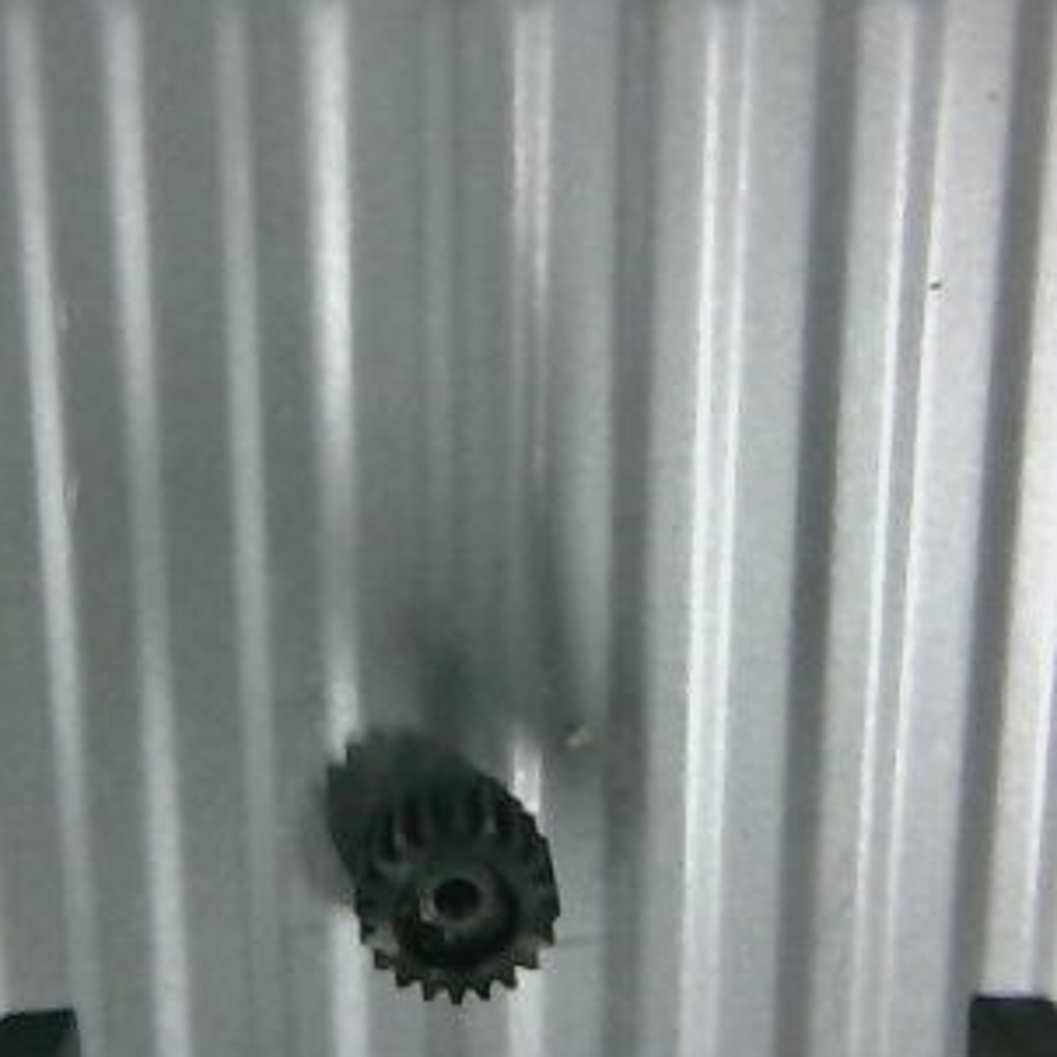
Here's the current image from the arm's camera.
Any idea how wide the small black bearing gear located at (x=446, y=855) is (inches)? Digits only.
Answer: 0.8
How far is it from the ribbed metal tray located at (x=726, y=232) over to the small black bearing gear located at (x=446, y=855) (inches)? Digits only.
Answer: 2.8
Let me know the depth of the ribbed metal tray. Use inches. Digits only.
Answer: 6.6
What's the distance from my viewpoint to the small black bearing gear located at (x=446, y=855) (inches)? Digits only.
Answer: 6.7
